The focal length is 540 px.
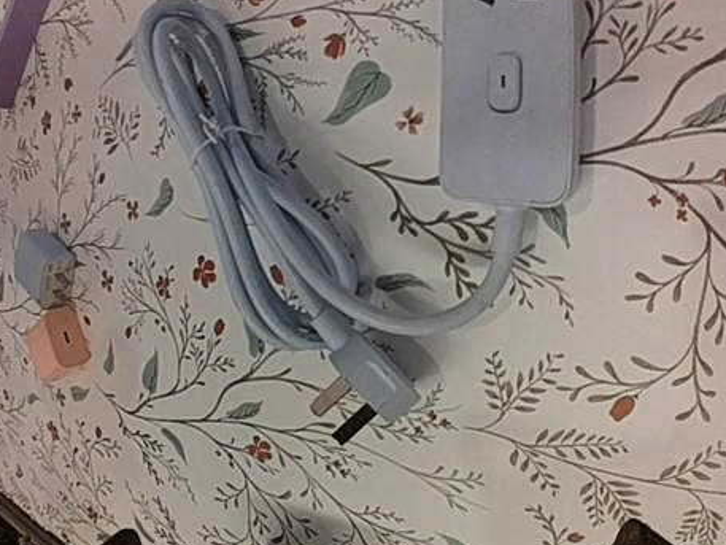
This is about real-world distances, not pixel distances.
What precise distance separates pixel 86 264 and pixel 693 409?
1.137 ft

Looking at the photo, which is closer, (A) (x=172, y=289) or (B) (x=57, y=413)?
(A) (x=172, y=289)

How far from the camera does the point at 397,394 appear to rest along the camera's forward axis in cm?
19.0

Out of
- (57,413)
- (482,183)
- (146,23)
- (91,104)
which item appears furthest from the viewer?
(57,413)

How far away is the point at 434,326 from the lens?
0.583ft

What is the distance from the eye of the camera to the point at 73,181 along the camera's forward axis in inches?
12.82

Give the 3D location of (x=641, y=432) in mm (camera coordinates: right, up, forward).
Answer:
(101, -58, 175)

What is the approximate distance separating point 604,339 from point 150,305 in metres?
0.240

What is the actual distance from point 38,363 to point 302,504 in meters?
0.224

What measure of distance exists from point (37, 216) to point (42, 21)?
0.152 metres

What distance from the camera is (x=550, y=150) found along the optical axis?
0.155m

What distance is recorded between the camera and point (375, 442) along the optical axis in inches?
9.15

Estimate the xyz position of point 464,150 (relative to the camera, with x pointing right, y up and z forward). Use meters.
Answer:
(0.032, 0.039, 0.168)

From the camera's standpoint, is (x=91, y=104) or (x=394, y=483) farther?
(x=91, y=104)

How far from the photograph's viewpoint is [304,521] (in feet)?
0.857

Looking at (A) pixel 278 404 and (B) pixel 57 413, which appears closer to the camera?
(A) pixel 278 404

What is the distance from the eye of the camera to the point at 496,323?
19.8 cm

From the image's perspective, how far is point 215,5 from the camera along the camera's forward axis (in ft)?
0.811

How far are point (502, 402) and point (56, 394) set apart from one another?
0.352 meters

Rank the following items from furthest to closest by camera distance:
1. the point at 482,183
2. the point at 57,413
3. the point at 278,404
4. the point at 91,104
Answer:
the point at 57,413 → the point at 91,104 → the point at 278,404 → the point at 482,183

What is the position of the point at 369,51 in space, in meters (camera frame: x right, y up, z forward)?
(0.002, 0.090, 0.209)

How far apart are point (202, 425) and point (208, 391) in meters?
0.024

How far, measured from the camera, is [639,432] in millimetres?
175
